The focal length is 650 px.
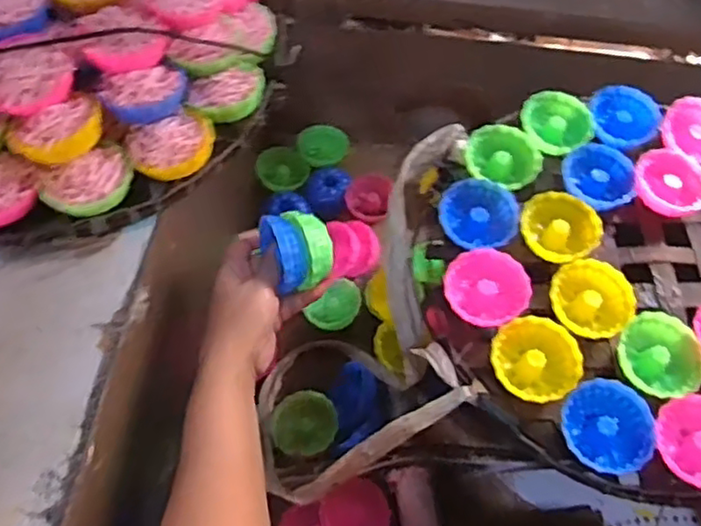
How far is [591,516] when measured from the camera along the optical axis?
0.601 m

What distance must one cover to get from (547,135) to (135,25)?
1.137 feet

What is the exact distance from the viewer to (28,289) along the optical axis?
46.8 cm

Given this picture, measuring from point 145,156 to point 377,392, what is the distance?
1.001ft

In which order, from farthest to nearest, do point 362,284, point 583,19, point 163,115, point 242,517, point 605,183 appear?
point 583,19
point 362,284
point 605,183
point 163,115
point 242,517

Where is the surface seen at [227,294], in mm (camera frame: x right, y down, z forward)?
(-88, 22, 490)

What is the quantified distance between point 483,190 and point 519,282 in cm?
8.6

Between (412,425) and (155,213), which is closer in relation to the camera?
(412,425)

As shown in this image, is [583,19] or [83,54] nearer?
[83,54]

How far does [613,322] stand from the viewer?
0.486 meters

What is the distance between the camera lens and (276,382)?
0.676 m

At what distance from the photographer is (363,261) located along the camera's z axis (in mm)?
708

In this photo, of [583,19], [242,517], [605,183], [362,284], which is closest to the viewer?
[242,517]

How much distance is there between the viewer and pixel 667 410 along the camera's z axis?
0.446 meters

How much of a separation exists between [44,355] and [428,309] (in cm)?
26.7

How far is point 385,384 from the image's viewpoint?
0.638 m

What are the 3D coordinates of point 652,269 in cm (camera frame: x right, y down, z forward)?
(24.7, 0.6, 51.2)

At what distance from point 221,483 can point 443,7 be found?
602mm

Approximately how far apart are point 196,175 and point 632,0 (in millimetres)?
625

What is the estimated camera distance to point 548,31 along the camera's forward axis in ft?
2.643

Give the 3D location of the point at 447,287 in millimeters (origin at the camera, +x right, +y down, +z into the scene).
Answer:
(73, 19, 485)

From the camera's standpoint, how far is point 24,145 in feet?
1.506

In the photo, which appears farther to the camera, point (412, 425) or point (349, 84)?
point (349, 84)
